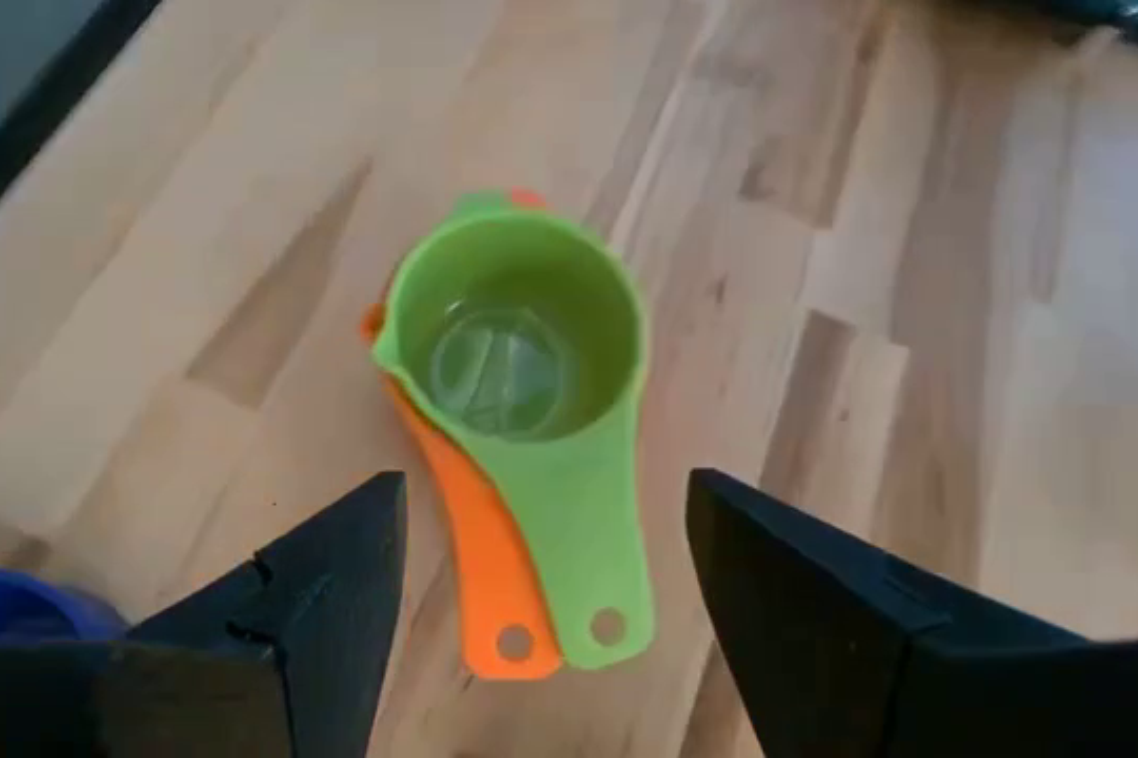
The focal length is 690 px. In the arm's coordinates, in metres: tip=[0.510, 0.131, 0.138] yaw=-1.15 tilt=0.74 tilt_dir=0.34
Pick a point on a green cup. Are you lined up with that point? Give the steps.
Green cup: pixel (508, 346)
Going straight down, the gripper lands at: (502, 565)
Error right in the picture ≈ 0.005 m
Error up in the picture ≈ 0.085 m
Picture right, in the arm's axes = (cos(yaw), sin(yaw)) = (cos(-1.15), sin(-1.15)) = (0.408, -0.913)
Picture up, in the arm's axes = (-sin(yaw), cos(yaw)) = (0.913, 0.408)
Move = error right × picture right + error up × picture up = 0.005 × (0.408, -0.913) + 0.085 × (0.913, 0.408) = (0.080, 0.030) m
Target = tip + move = (0.510, 0.131) + (0.080, 0.030) = (0.590, 0.161) m
Length of the move = √(0.080² + 0.030²) = 0.085 m
Lined up (within 0.02 m)? 0.085 ≥ 0.02, so no
